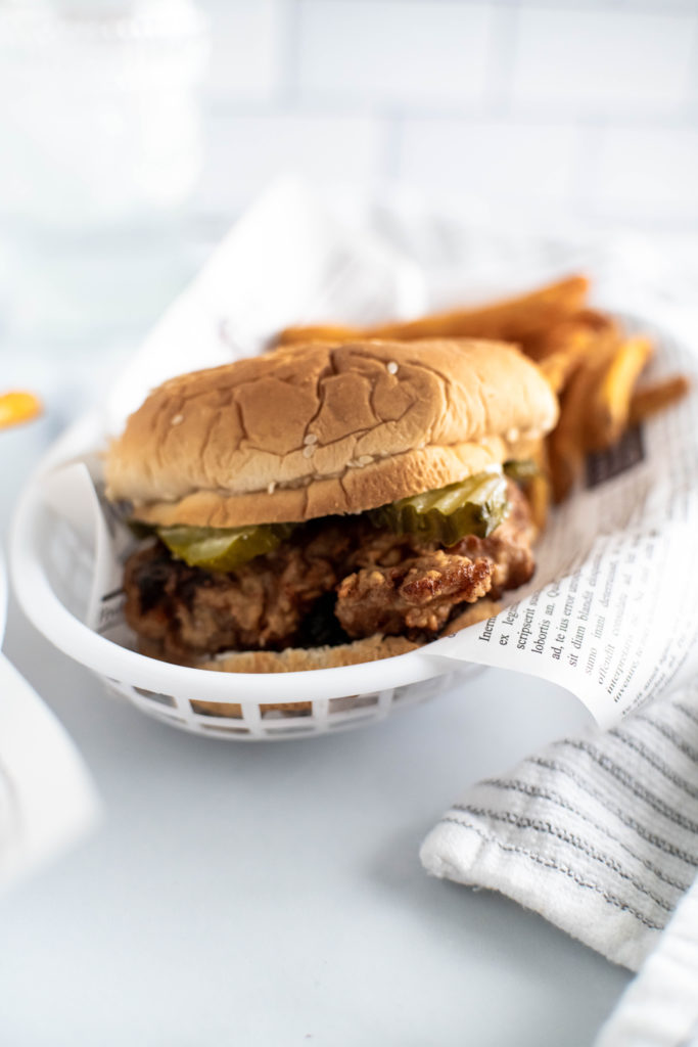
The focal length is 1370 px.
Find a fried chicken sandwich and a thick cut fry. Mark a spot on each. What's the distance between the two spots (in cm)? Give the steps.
Fried chicken sandwich: pixel (329, 499), depth ≈ 32.5 cm
Thick cut fry: pixel (470, 320), depth ≈ 43.9 cm
Gap in the image plane ≈ 7.3 cm
Depth gap = 43.9 − 32.5 = 11.4 cm
Straight-line distance = √(gap in the image plane² + depth gap²) = √(7.3² + 11.4²) = 13.5 cm
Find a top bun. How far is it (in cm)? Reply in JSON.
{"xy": [326, 430], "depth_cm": 32.7}
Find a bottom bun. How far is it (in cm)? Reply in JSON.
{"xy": [319, 661], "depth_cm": 32.6}
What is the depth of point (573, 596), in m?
0.319
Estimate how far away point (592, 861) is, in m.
0.297
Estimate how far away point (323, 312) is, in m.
0.491
